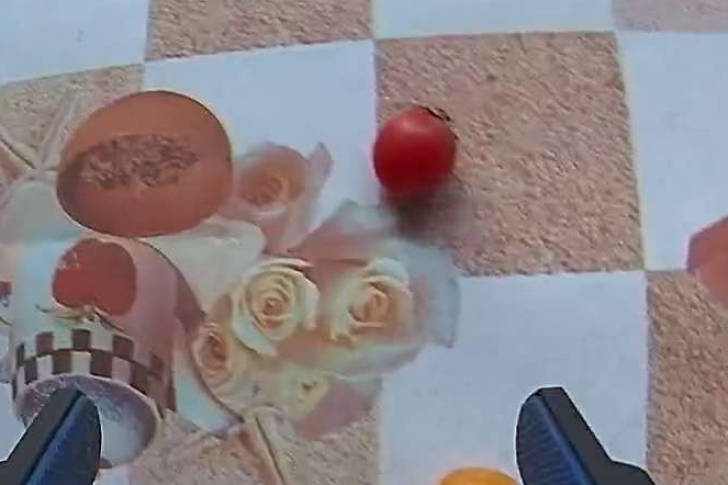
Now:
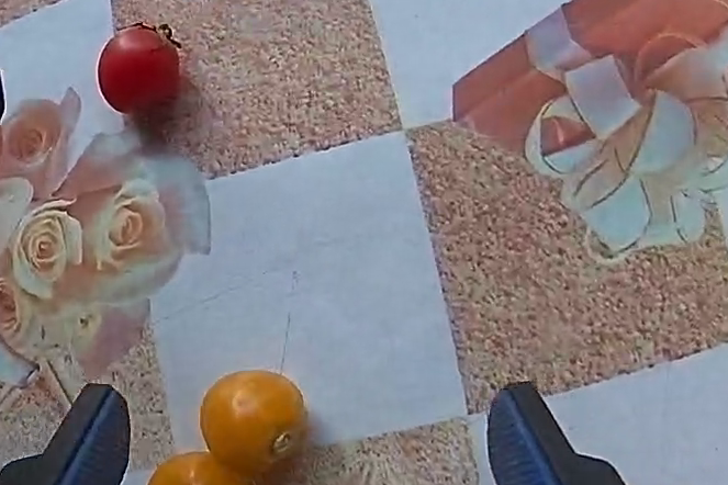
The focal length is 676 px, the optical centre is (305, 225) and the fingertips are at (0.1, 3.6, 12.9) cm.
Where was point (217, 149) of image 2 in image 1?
[475, 249]
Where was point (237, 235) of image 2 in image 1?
[481, 336]
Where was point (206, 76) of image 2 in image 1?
[471, 171]
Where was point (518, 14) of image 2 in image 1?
out of view
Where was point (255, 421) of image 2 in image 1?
out of view
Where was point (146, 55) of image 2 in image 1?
[431, 142]
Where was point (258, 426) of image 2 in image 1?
out of view
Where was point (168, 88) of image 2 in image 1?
[439, 178]
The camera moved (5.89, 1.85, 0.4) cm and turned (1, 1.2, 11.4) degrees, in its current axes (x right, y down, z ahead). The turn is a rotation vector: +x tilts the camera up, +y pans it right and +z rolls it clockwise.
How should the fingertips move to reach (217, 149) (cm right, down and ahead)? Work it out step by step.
In image 1: (475, 249)
Lens distortion: small
With the camera's turn undone = (475, 249) rotated by (-1, -1.2, -11.4) degrees = (463, 228)
Parallax in x = 463 - 217 = 246 px
Pixels from centre = 463 - 305 = 158 px
Depth = (focal length × move right - pixels from centre × move ahead) / parallax = (676 × 5.89 - 158 × 0.4) / 246 = (3981.64 - 63.2) / 246 = 3918.44 / 246 = 15.9 cm
Right of the camera = (x - centre x) × depth / focal length = (217 - 305) × 15.9 / 676 = -2.1 cm
Down from the camera = (y - centre y) × depth / focal length = (149 - 225) × 15.9 / 676 = -1.8 cm
Offset = (right, down, depth) - fingertips = (-2.1, -1.8, 15.9) - (0.1, 3.6, 12.9) = (-2.2, -5.4, 3.0) cm
Between the fingers? no
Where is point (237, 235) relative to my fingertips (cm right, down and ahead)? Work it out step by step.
In image 1: (481, 336)
Lens distortion: small
With the camera's turn undone = (481, 336) rotated by (-1, -1.2, -11.4) degrees = (486, 312)
Parallax in x = 486 - 237 = 249 px
Pixels from centre = 486 - 305 = 181 px
Depth = (focal length × move right - pixels from centre × move ahead) / parallax = (676 × 5.89 - 181 × 0.4) / 249 = (3981.64 - 72.4) / 249 = 3909.24 / 249 = 15.7 cm
Right of the camera = (x - centre x) × depth / focal length = (237 - 305) × 15.7 / 676 = -1.6 cm
Down from the camera = (y - centre y) × depth / focal length = (235 - 225) × 15.7 / 676 = 0.2 cm
Offset = (right, down, depth) - fingertips = (-1.6, 0.2, 15.7) - (0.1, 3.6, 12.9) = (-1.7, -3.4, 2.8) cm
Between the fingers? no
